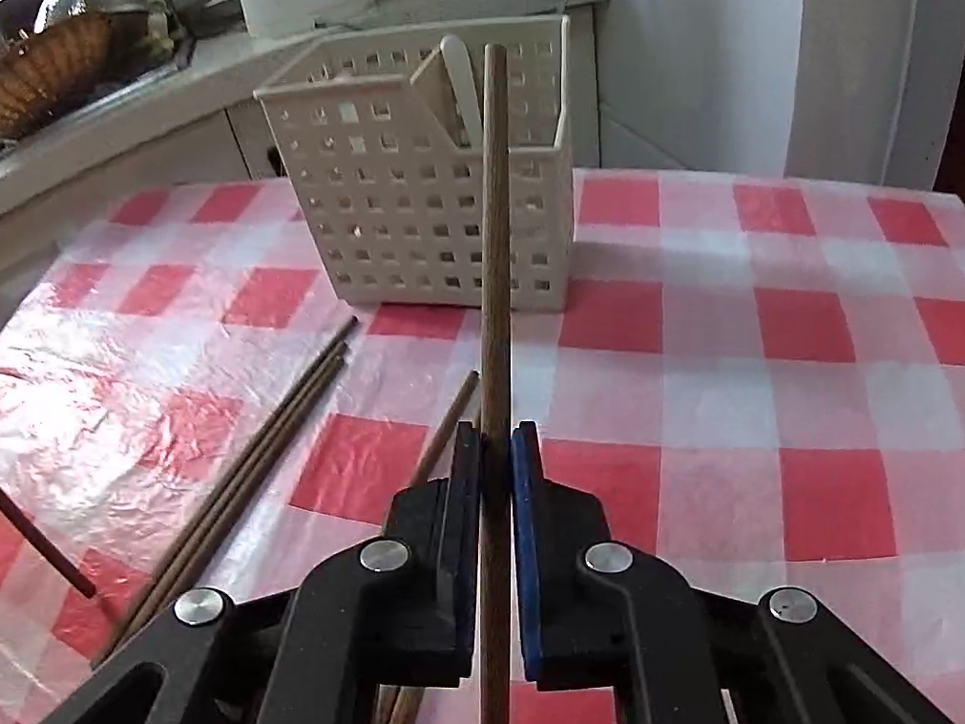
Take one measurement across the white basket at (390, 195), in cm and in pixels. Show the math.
True size ~ 16.2 cm
Opposite edges: (410, 26), (420, 302)
Size in the image = sqrt((420 - 410)**2 + (302 - 26)**2) = 276 px
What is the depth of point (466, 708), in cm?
18.5
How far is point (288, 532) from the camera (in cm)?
25.1
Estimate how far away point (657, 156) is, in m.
0.69
